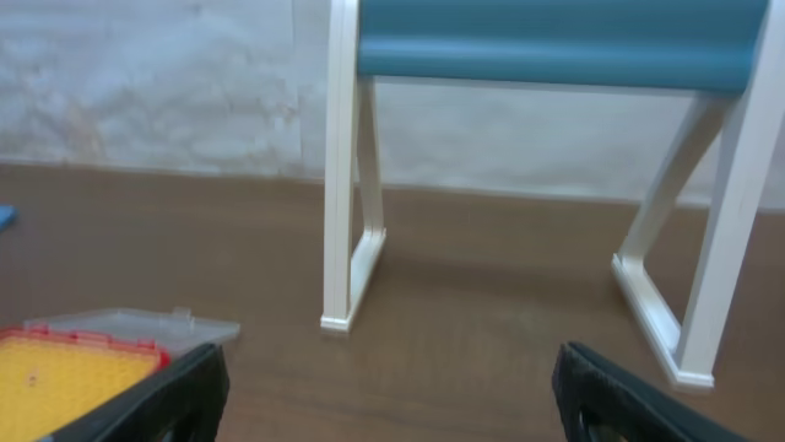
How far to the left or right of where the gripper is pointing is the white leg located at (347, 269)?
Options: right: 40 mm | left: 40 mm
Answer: left: 40 mm
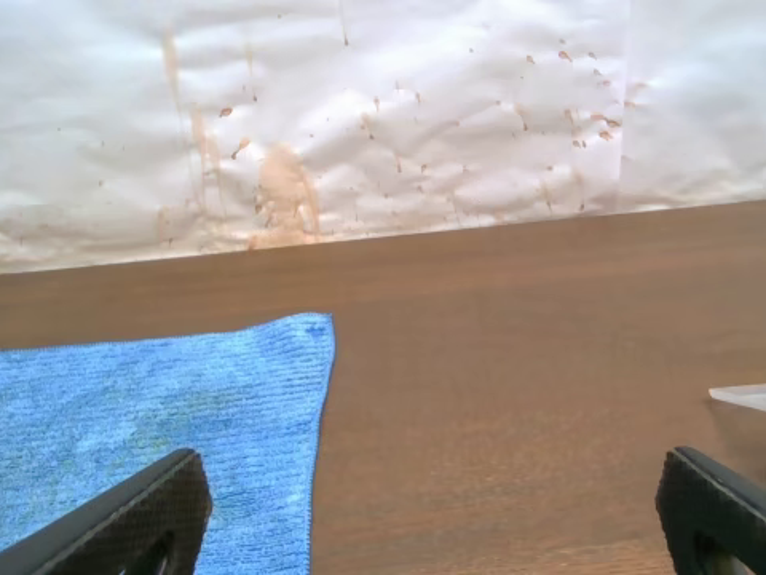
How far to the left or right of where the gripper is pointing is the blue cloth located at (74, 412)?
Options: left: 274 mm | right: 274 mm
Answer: left: 274 mm
